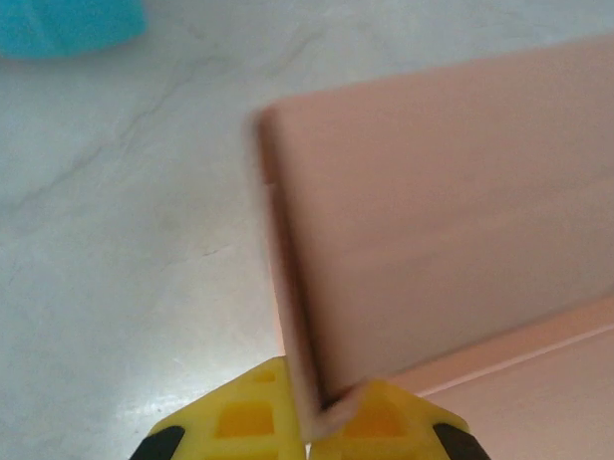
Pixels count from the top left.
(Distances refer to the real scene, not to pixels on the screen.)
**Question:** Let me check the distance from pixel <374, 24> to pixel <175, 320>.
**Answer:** 20.4 cm

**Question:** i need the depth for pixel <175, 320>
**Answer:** 21.7 cm

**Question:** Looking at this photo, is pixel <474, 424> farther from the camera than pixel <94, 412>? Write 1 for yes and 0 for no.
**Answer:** 0

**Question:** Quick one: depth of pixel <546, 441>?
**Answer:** 15.9 cm

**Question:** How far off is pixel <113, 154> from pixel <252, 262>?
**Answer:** 9.2 cm

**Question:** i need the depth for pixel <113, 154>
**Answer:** 19.7 cm

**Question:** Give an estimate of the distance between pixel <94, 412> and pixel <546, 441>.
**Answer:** 22.2 cm

